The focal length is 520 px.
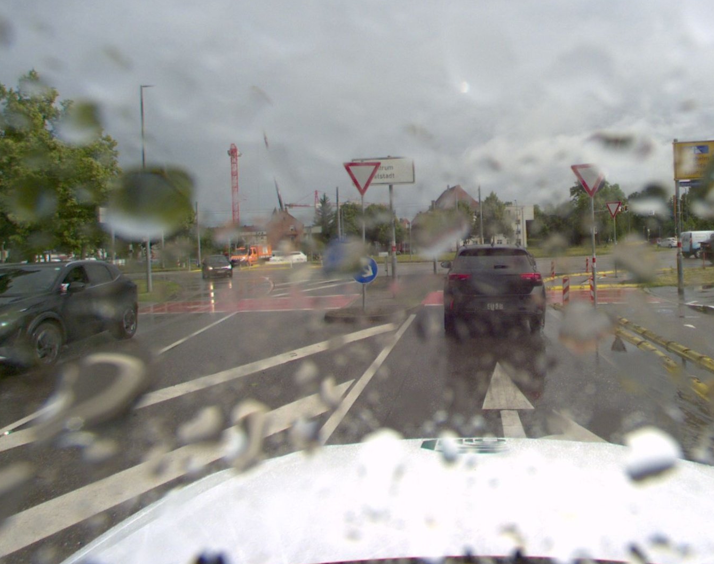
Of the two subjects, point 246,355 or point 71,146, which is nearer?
point 246,355

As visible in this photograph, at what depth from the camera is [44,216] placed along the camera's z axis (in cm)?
3301

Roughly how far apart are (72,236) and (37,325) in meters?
22.7

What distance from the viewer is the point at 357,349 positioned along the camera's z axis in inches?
310

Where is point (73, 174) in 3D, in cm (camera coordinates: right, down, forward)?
(-1437, -571, 3040)

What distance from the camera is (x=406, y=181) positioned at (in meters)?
15.3

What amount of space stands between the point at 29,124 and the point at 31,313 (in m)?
30.5

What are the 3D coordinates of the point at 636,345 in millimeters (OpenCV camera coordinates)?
(4060, 934, 6910)

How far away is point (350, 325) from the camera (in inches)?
441

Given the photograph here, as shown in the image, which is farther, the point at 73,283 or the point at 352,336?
the point at 73,283

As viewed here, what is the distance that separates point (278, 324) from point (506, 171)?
19.2 feet

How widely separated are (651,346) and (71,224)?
95.5 feet

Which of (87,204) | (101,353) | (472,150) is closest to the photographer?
(101,353)

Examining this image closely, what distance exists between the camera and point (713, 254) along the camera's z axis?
23685 mm

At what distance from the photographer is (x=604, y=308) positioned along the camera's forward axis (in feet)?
35.9

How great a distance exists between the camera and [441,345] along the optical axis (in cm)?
840

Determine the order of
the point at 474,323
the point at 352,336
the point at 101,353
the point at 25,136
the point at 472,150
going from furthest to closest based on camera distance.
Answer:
the point at 25,136 → the point at 472,150 → the point at 101,353 → the point at 352,336 → the point at 474,323

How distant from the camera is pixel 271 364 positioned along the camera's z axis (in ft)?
24.3

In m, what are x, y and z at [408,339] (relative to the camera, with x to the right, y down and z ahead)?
(0.92, 0.92, 8.50)

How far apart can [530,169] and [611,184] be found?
1757mm

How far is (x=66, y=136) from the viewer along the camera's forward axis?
36.6m

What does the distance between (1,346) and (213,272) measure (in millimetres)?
30205

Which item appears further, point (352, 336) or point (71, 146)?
point (71, 146)
